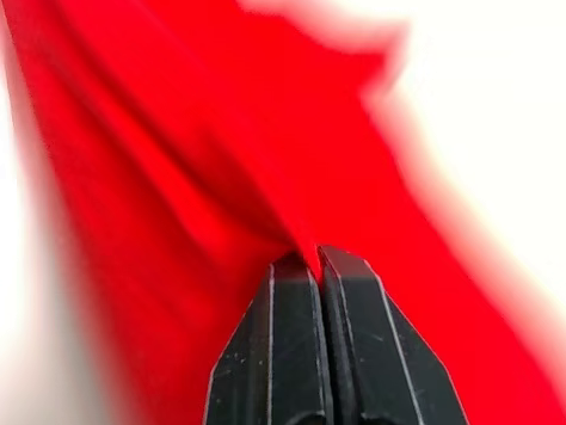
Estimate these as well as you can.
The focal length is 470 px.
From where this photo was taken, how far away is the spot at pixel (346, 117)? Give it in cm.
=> 20.7
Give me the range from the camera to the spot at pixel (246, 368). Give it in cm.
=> 6.0
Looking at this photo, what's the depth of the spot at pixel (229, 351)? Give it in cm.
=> 6.3
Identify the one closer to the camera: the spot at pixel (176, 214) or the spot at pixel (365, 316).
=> spot at pixel (365, 316)
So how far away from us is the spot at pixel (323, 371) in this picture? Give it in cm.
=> 6.0
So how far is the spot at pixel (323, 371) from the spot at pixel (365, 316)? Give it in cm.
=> 1.1
